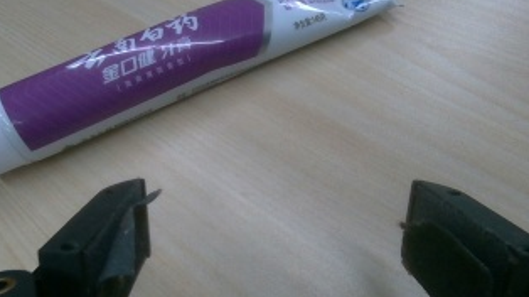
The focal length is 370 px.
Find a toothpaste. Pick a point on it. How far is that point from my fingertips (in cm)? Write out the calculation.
Where the fingertips would meet: pixel (270, 196), depth ~ 11.2 cm
Toothpaste: pixel (164, 53), depth ~ 14.2 cm
Forward = object depth - fingertip depth = 14.2 - 11.2 = 3.0 cm
Right of the fingertips ~ -3.9 cm
Down from the fingertips ~ -5.4 cm
Total distance = sqrt(forward**2 + right**2 + down**2) = sqrt(3.0**2 + (-3.9)**2 + (-5.4)**2) = 7.3 cm
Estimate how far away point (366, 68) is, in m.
0.164
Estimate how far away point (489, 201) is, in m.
0.128
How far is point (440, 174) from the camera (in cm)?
13.5
